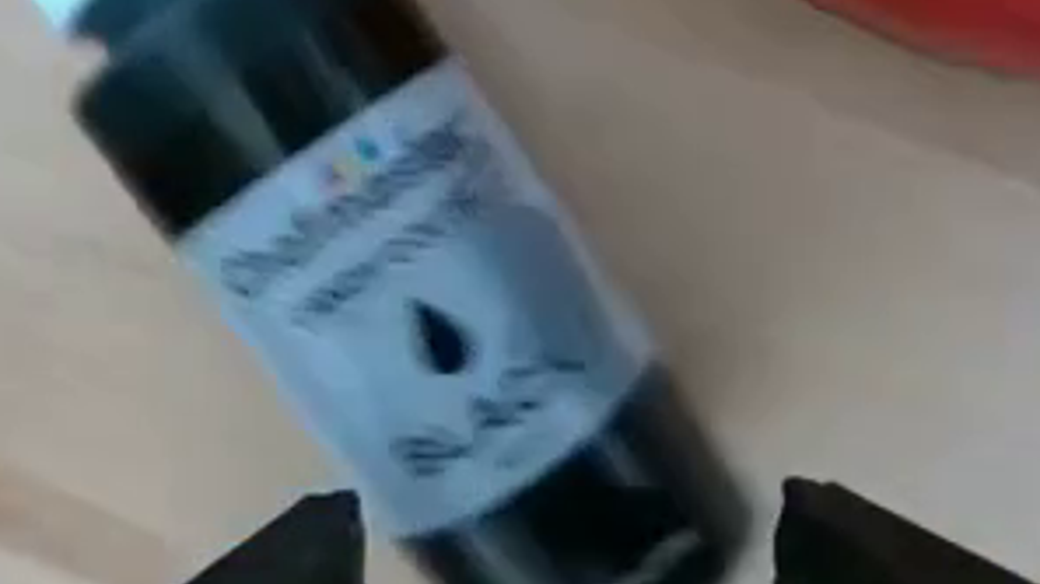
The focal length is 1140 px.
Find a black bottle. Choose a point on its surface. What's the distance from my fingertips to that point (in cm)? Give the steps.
Where the fingertips would meet: pixel (559, 513), depth ≈ 11.0 cm
Black bottle: pixel (376, 340), depth ≈ 10.1 cm
Ahead = object depth − fingertip depth = 10.1 − 11.0 = -0.9 cm
Right of the fingertips ≈ -1.7 cm
Down from the fingertips ≈ -1.7 cm
Distance = √(ahead² + right² + down²) = √((-0.9)² + (-1.7)² + (-1.7)²) = 2.6 cm
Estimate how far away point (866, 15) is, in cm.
10.5
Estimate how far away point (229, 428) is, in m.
0.14
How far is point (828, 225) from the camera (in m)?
0.12
